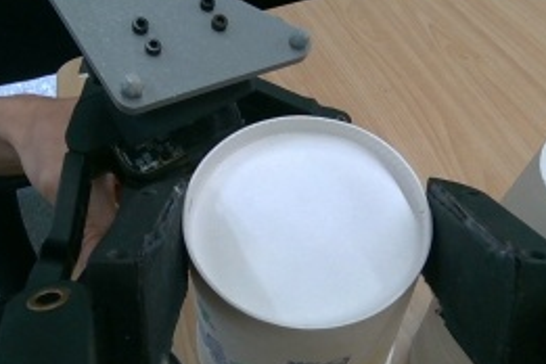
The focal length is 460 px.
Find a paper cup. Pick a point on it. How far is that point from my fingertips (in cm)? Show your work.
Where the fingertips would meet: pixel (300, 212), depth ≈ 11.2 cm
Paper cup: pixel (306, 220), depth ≈ 8.9 cm
Ahead = object depth − fingertip depth = 8.9 − 11.2 = -2.3 cm
Right of the fingertips ≈ -0.1 cm
Down from the fingertips ≈ 0.0 cm
Distance = √(ahead² + right² + down²) = √((-2.3)² + (-0.1)² + 0.0²) = 2.3 cm
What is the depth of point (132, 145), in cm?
14.9
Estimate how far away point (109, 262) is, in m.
0.07
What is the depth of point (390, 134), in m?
0.39
